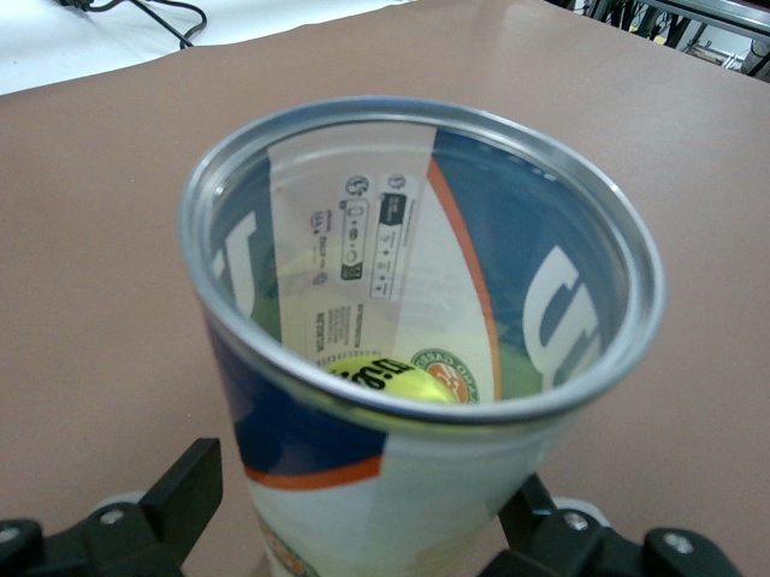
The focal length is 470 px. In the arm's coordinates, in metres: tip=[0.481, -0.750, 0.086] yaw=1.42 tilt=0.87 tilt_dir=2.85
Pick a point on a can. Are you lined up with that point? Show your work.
Can: at (431, 235)
Where the gripper would land if lowered straight down: (342, 545)
Gap right in the image ≈ 0.010 m
Gap up in the image ≈ 0.027 m
Image right, in the arm's axes = (cos(yaw), sin(yaw)) = (cos(1.42), sin(1.42)) = (0.150, 0.989)
Image up, in the arm's axes = (-sin(yaw), cos(yaw)) = (-0.989, 0.150)
Move = gap right × image right + gap up × image up = 0.010 × (0.150, 0.989) + 0.027 × (-0.989, 0.150) = (-0.025, 0.014) m
Target = tip + move = (0.481, -0.750) + (-0.025, 0.014) = (0.456, -0.736) m
Distance to move = √((-0.025)² + 0.014²) = 0.029 m
Lined up (within 0.02 m)? 0.029 ≥ 0.02, so no
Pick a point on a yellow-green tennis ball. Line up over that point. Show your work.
Yellow-green tennis ball: at (380, 373)
Where the gripper would land if lowered straight down: (342, 545)
Gap right in the image ≈ 0.004 m
Gap up in the image ≈ 0.022 m
Image right, in the arm's axes = (cos(yaw), sin(yaw)) = (cos(1.42), sin(1.42)) = (0.150, 0.989)
Image up, in the arm's axes = (-sin(yaw), cos(yaw)) = (-0.989, 0.150)
Move = gap right × image right + gap up × image up = 0.004 × (0.150, 0.989) + 0.022 × (-0.989, 0.150) = (-0.021, 0.007) m
Target = tip + move = (0.481, -0.750) + (-0.021, 0.007) = (0.460, -0.743) m
Distance to move = √((-0.021)² + 0.007²) = 0.022 m
Lined up before the move (within 0.02 m)? 0.022 ≥ 0.02, so no
